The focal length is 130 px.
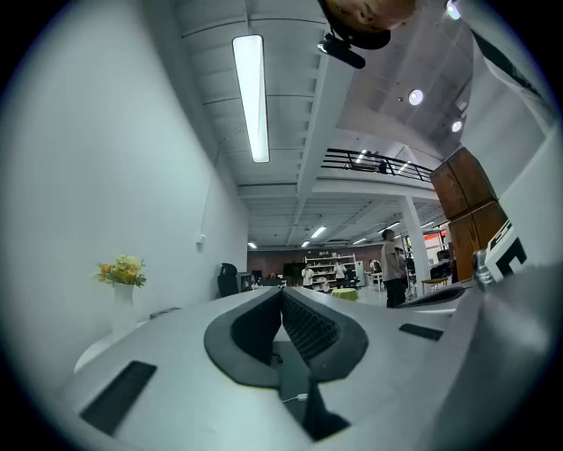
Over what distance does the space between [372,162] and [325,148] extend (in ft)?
7.083

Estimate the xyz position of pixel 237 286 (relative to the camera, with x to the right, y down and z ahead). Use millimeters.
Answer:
(-620, 934, 1801)

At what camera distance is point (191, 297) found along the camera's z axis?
2.974 ft

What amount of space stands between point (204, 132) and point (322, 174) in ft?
6.386

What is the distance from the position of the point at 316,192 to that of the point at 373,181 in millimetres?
1332

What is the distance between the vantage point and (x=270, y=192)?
2448 millimetres

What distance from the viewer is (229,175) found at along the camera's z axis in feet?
6.359

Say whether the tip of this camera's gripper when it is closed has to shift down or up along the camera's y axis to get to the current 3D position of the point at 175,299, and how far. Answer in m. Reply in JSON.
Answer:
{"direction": "down", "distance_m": 0.493}

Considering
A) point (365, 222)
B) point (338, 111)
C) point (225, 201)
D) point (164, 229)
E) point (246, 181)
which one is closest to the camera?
point (164, 229)

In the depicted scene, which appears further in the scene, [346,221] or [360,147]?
[346,221]

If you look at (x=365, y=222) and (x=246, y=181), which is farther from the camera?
(x=365, y=222)

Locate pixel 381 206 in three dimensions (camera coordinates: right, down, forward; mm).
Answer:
(2814, -470, 3152)

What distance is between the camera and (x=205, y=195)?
1264 mm

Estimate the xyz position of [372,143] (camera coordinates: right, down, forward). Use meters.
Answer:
(2.129, -1.851, 2.415)

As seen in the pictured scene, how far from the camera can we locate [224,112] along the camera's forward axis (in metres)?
1.141

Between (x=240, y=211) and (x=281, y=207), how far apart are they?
1.137 meters

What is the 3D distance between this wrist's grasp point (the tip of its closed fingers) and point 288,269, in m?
4.933

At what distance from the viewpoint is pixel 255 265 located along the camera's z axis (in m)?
4.852

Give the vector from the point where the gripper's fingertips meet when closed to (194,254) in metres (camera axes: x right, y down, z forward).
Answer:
(-0.765, 0.220, 0.938)

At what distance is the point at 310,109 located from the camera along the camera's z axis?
3.813 ft

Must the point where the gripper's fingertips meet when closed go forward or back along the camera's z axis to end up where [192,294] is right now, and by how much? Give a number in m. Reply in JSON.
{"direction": "forward", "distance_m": 0.817}

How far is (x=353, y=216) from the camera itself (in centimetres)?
386.9

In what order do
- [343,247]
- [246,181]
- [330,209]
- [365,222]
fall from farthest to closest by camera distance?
[343,247]
[365,222]
[330,209]
[246,181]

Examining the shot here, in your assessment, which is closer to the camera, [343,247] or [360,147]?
[360,147]

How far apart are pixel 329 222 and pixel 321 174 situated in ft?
7.427

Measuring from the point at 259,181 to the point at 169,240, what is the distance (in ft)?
6.194

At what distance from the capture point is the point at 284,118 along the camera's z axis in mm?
1269
